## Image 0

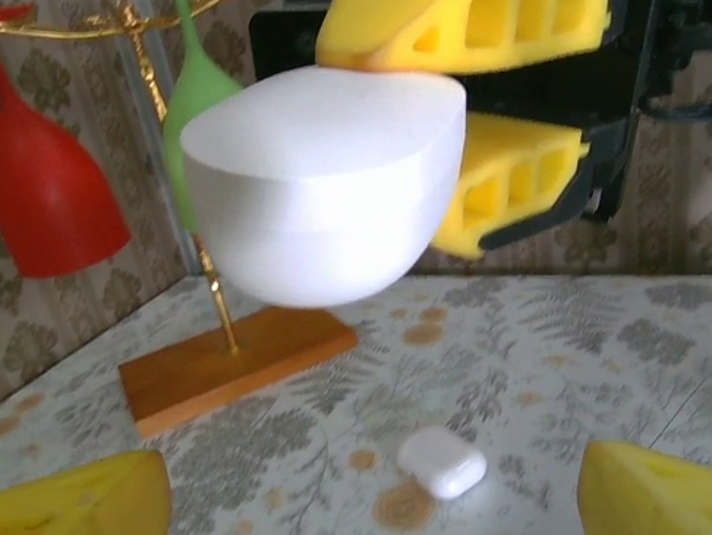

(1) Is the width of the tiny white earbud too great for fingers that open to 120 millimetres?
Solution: No
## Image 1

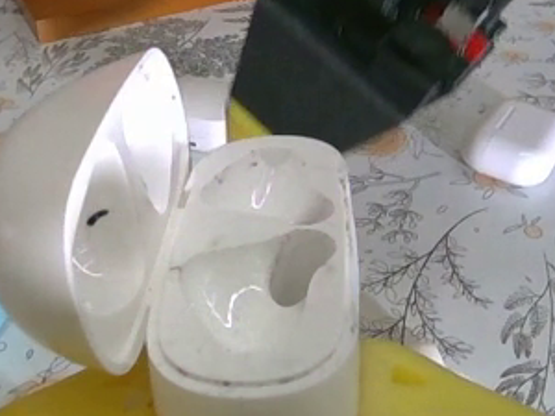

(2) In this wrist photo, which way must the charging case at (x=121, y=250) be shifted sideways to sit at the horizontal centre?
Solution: Right
